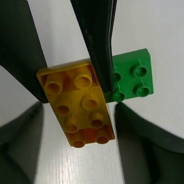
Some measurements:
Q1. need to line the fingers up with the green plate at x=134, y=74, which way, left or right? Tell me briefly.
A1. To center on the green plate at x=134, y=74, the arm must translate right.

